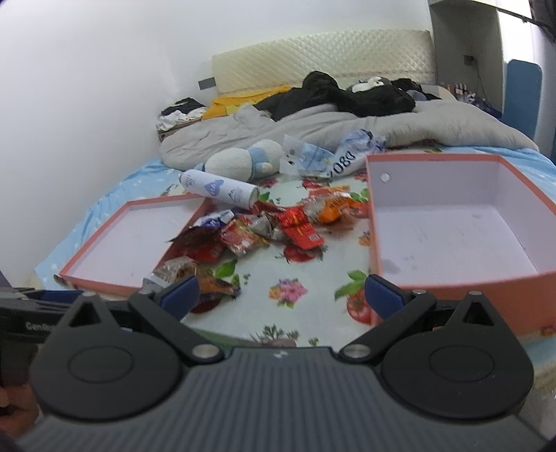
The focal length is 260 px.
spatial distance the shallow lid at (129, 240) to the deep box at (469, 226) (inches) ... 30.8
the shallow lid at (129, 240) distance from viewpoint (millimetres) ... 580
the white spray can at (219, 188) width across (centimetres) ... 5.5
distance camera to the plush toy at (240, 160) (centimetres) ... 65.7
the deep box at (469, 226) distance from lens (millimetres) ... 402
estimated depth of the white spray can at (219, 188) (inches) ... 23.2
